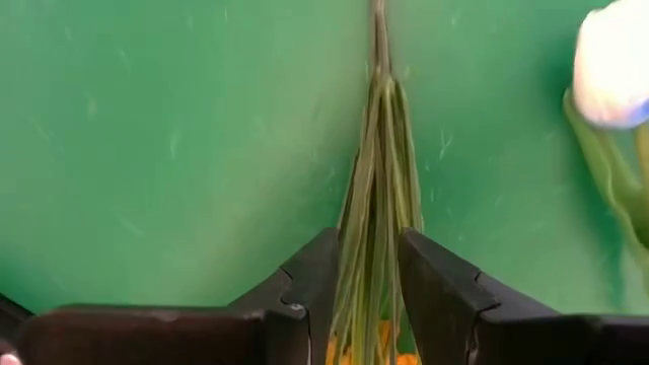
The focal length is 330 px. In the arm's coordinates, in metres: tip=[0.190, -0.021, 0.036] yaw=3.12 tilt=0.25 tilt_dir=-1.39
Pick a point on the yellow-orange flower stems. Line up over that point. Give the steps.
Yellow-orange flower stems: pixel (377, 203)
Going straight down, the gripper lands at: (355, 221)
Offset right in the picture ≈ 0.010 m
Offset up in the picture ≈ 0.008 m
Picture right, in the arm's axes = (cos(yaw), sin(yaw)) = (cos(3.12), sin(3.12)) = (-1.000, 0.022)
Picture up, in the arm's axes = (-sin(yaw), cos(yaw)) = (-0.022, -1.000)
Move = offset right × picture right + offset up × picture up = 0.010 × (-1.000, 0.022) + 0.008 × (-0.022, -1.000) = (-0.010, -0.008) m
Target = tip + move = (0.190, -0.021) + (-0.010, -0.008) = (0.180, -0.029) m
Length of the move = √((-0.010)² + (-0.008)²) = 0.013 m
Lined up before the move (within 0.02 m)? 0.013 < 0.02, so yes
